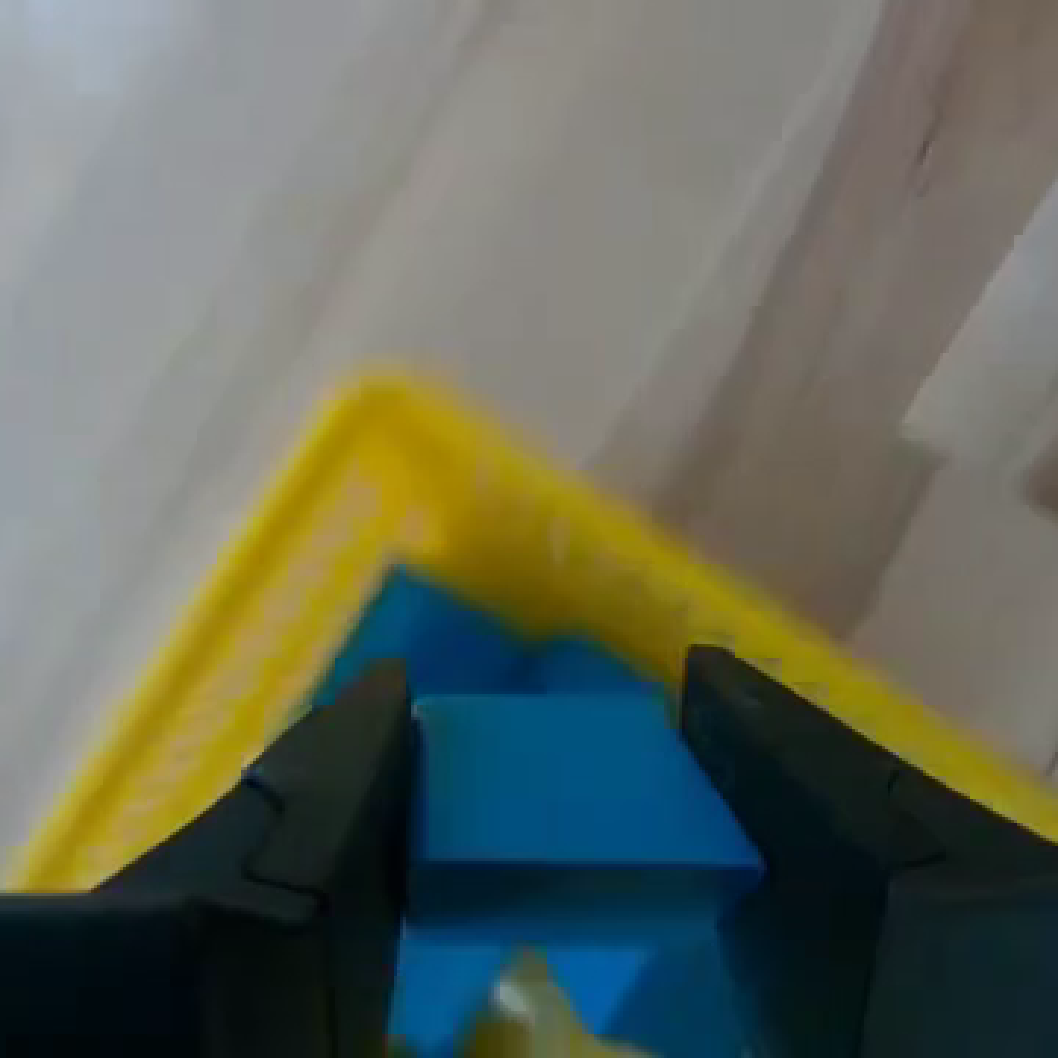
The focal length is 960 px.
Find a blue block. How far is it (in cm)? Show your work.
Pixel: (580, 841)
Opposite edges: (415, 818), (730, 818)
Span in the image = 730 - 415 = 315 px
Physical span ≈ 2.8 cm
Depth = focal length * physical span / span in the image = 960 * 2.8 / 315 = 8.5 cm
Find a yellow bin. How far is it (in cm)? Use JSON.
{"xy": [409, 486], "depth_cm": 14.5}
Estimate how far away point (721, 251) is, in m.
0.185
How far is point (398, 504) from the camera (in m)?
0.146
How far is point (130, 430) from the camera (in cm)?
20.7
